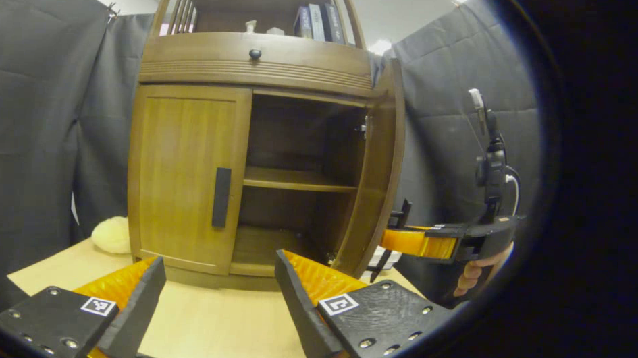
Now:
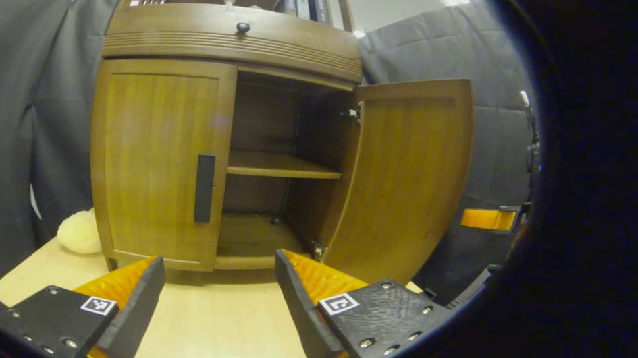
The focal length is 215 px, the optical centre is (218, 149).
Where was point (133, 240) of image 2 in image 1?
[158, 242]
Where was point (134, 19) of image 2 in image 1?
[162, 48]
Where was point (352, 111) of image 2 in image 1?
[363, 126]
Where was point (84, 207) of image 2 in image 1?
[120, 213]
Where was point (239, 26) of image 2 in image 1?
[252, 53]
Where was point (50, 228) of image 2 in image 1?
[85, 229]
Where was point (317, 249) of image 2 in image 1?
[331, 260]
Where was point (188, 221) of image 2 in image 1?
[207, 226]
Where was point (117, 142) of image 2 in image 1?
[150, 155]
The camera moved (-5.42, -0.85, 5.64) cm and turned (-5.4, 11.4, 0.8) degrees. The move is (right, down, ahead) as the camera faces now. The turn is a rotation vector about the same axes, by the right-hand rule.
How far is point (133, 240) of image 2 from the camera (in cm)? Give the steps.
Match in image 1: (158, 242)
Lens distortion: too large to triangulate
Depth by eye ~ 41.3 cm
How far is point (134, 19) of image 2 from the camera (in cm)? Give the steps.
Match in image 1: (162, 48)
Lens distortion: too large to triangulate
Depth by eye ~ 36.6 cm
